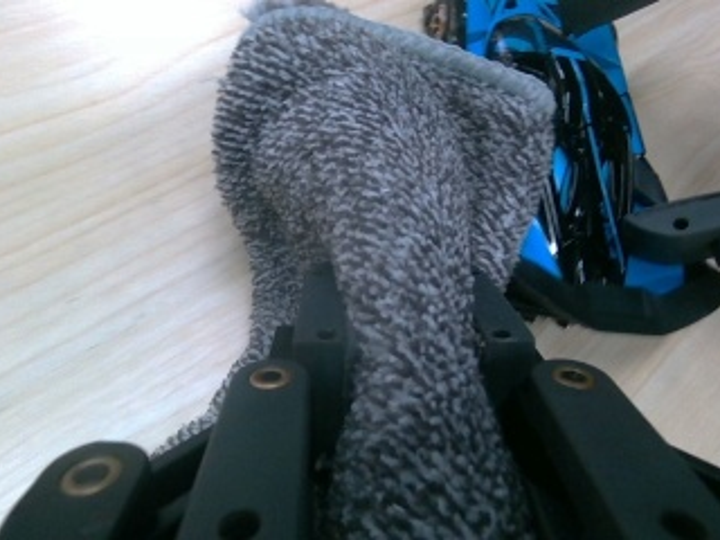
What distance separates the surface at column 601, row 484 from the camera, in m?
0.050 m
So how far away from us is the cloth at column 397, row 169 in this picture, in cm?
8.4 cm
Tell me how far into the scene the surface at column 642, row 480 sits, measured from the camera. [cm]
5.1 cm
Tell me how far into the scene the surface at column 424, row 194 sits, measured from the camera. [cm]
8.4 cm
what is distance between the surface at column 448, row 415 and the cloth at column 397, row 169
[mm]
41 mm
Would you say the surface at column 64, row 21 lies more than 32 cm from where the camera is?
no
